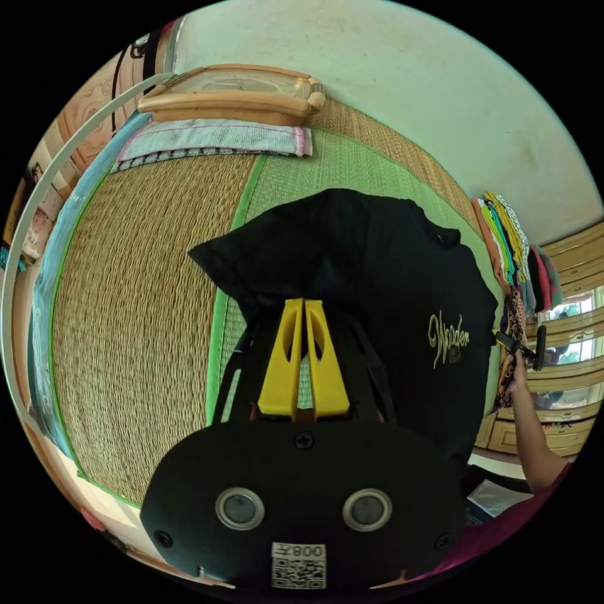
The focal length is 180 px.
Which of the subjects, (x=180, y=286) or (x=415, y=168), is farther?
(x=415, y=168)

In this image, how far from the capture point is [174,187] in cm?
21.4

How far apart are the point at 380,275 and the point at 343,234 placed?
10.0cm

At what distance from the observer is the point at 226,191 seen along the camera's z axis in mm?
245

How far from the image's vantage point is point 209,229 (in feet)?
0.760

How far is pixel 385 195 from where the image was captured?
1.205 ft

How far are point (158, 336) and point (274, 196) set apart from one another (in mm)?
288

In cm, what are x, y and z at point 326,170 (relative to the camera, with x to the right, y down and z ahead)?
(4.9, -30.2, 31.7)

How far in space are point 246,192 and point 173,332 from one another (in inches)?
9.85

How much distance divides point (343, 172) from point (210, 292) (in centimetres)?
38.1

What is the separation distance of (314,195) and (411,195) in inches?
13.96

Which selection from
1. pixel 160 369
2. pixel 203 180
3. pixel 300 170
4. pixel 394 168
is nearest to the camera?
pixel 160 369

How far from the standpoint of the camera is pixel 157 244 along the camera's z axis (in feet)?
0.664

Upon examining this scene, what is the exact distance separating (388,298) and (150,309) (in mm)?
387

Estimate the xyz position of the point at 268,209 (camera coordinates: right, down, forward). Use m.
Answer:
(-0.059, -0.164, 0.265)

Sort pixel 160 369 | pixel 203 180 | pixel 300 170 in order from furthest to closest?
1. pixel 300 170
2. pixel 203 180
3. pixel 160 369

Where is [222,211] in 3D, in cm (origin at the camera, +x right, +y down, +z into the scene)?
(-13.1, -15.5, 24.0)

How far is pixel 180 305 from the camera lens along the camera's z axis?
0.689 feet

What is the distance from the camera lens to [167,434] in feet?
0.573

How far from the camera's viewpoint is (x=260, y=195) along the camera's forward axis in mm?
262

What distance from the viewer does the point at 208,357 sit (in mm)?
215

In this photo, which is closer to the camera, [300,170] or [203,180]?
[203,180]

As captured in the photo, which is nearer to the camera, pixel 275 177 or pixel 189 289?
pixel 189 289
